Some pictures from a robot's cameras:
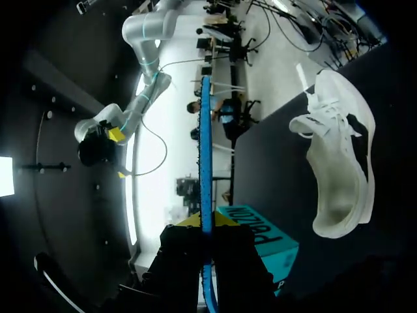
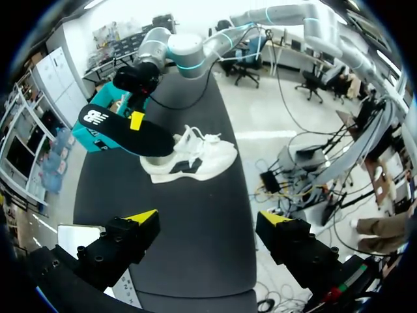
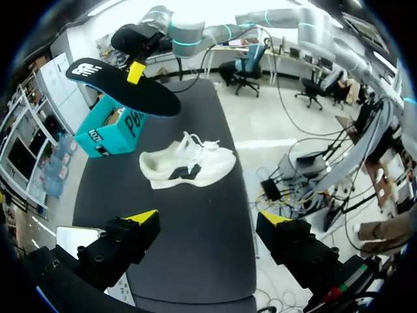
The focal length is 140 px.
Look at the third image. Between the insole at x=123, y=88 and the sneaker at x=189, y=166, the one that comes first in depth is the insole.
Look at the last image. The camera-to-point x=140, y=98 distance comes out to 20 centimeters.
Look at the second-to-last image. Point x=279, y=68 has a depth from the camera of 275 centimeters.
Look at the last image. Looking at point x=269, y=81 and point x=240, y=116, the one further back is point x=269, y=81.
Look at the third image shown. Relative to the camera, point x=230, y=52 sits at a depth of 241 centimeters.
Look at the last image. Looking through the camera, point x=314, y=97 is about 202 centimeters away.
